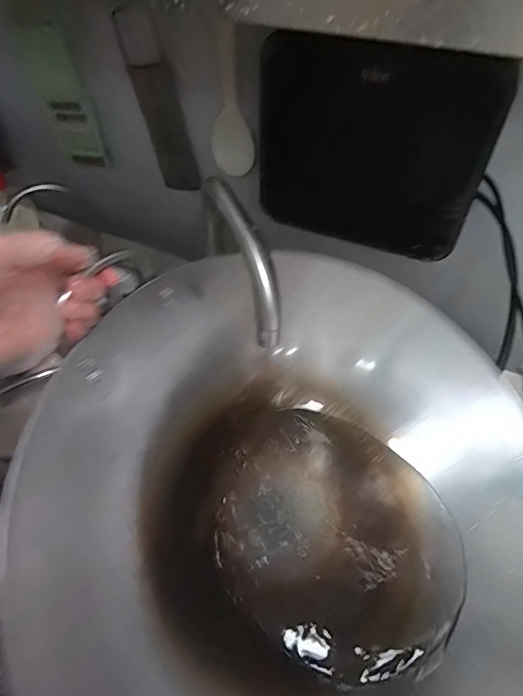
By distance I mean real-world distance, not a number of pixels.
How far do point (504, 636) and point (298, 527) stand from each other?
0.672ft

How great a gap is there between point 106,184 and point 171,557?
69.7 cm

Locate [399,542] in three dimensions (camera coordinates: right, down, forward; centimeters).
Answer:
(14.8, 20.9, 44.3)

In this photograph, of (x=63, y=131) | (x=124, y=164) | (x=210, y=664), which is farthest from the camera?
(x=63, y=131)

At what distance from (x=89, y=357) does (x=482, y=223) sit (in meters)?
0.539

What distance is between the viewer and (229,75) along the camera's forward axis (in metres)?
0.584

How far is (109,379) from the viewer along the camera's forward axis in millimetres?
334

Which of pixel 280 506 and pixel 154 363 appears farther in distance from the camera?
pixel 280 506

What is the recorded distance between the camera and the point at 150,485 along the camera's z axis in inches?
14.86

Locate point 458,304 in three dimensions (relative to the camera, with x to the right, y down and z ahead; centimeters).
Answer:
(31.5, -6.9, 65.8)

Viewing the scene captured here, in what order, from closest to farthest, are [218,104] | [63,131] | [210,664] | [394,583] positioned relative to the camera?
[210,664], [394,583], [218,104], [63,131]

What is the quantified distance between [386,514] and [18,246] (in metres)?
0.430

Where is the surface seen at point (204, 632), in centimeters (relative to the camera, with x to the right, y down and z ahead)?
(-5.0, 24.6, 35.8)

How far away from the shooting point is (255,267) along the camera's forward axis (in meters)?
0.352

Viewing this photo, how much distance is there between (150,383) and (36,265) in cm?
15.1

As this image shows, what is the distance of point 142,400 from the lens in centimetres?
36.9

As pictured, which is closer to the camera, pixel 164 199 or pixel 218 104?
pixel 218 104

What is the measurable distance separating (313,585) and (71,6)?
0.978 metres

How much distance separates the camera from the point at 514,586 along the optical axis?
0.392m

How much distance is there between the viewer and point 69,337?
0.974 feet

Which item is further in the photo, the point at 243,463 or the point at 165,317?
the point at 243,463

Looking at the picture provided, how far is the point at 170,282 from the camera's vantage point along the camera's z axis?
363 mm

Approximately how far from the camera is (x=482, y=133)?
418mm
